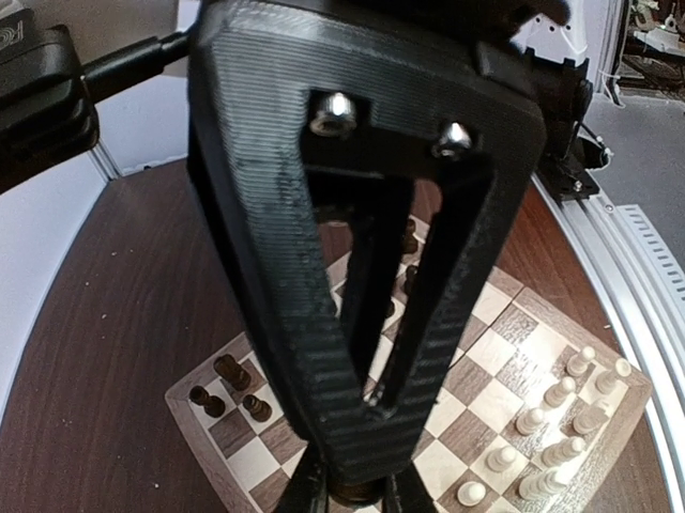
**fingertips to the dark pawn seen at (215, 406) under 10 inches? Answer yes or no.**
yes

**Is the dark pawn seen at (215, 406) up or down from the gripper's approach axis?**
down

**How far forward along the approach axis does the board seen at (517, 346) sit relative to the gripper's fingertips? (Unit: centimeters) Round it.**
roughly 14 centimeters

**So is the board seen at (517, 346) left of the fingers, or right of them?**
right

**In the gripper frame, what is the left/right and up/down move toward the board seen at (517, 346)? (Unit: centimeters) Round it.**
right by 12 centimeters; down by 7 centimeters

